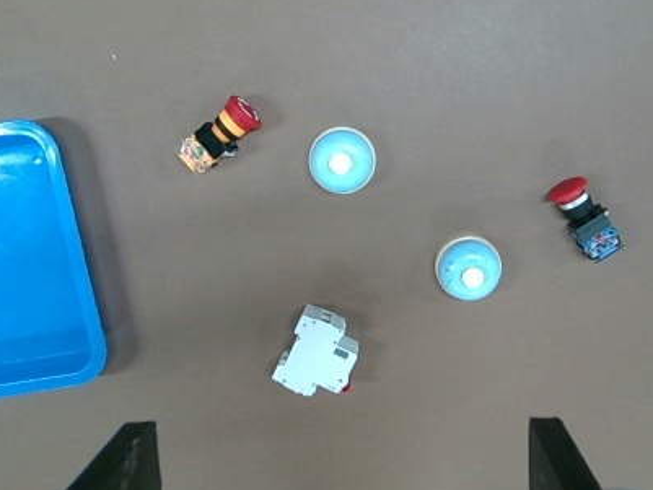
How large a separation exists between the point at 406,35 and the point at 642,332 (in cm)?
37.7

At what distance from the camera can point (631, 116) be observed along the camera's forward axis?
568 mm

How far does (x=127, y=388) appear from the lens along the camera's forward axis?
26.85 inches

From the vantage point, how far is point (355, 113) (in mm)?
596

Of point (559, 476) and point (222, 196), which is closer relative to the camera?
point (559, 476)

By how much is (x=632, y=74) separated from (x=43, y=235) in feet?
1.95

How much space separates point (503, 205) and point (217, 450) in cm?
39.1

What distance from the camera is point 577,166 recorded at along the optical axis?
1.916 feet

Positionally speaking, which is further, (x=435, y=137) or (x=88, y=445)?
(x=88, y=445)

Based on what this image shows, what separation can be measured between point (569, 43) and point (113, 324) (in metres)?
0.53

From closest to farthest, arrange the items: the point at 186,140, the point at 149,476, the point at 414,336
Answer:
the point at 149,476, the point at 186,140, the point at 414,336

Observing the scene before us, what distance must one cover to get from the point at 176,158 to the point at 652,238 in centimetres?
47.1

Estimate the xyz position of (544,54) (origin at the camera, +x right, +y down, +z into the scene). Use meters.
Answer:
(0.204, -0.179, 0.564)

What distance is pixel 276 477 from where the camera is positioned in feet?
2.26

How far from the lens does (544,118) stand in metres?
0.58

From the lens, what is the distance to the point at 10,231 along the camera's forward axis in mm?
655

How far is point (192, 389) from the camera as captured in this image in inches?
26.59

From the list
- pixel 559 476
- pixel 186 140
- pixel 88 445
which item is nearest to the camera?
pixel 559 476

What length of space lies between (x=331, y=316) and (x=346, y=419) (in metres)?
0.12

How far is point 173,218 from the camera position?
0.64m

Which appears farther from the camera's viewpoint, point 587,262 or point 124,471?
point 587,262

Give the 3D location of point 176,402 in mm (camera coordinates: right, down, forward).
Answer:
(-153, 162, 680)

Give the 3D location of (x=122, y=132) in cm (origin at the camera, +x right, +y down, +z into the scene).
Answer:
(-19.6, -11.0, 62.3)
